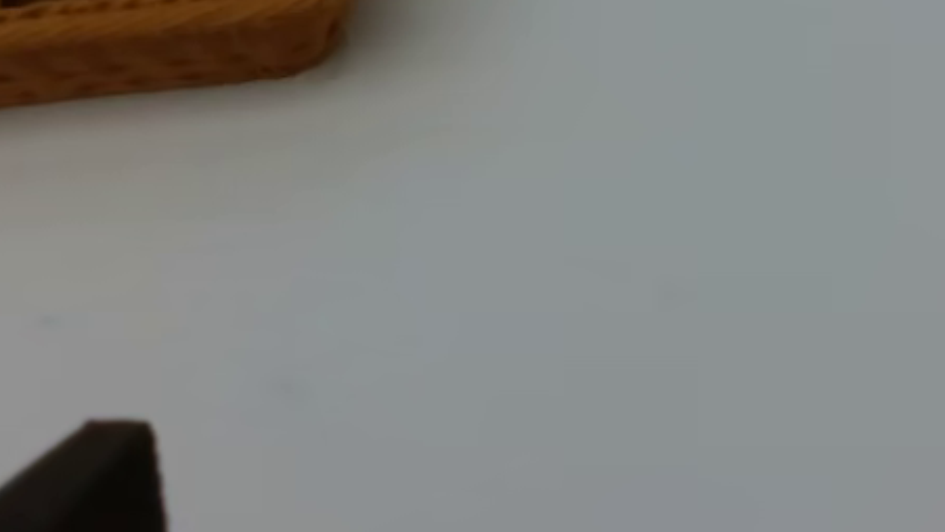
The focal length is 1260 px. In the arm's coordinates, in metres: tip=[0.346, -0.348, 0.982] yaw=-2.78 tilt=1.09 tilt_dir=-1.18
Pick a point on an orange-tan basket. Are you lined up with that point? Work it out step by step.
Orange-tan basket: pixel (124, 40)
Where the gripper would land if lowered vertically: below the image
Error right in the image ~ -0.189 m
Error up in the image ~ 0.306 m
Image right, in the arm's axes = (cos(yaw), sin(yaw)) = (cos(-2.78), sin(-2.78)) = (-0.935, -0.354)
Image up, in the arm's axes = (-sin(yaw), cos(yaw)) = (0.354, -0.935)
Move = error right * image right + error up * image up = -0.189 * (-0.935, -0.354) + 0.306 * (0.354, -0.935) = (0.285, -0.219) m
New position = tip + move = (0.346, -0.348) + (0.285, -0.219) = (0.631, -0.567) m
Length of the move = sqrt(0.285**2 + (-0.219)**2) = 0.359 m
Lined up (within 0.02 m)? 0.359 >= 0.02, so no
